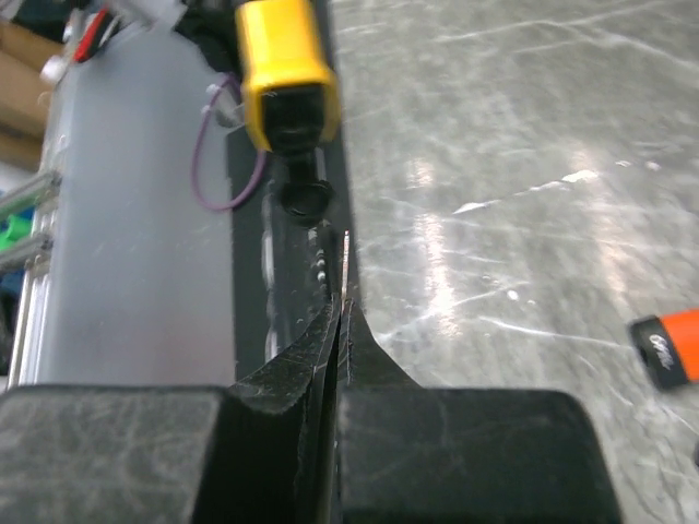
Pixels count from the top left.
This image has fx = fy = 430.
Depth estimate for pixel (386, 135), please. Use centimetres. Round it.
Around 45 cm.
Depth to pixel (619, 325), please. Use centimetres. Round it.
Around 31 cm.
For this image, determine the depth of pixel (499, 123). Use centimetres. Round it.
Around 39 cm.
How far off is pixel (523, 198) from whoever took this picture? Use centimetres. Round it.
Around 36 cm.
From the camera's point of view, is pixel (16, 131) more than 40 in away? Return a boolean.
True
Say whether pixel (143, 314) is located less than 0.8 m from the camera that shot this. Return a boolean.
True
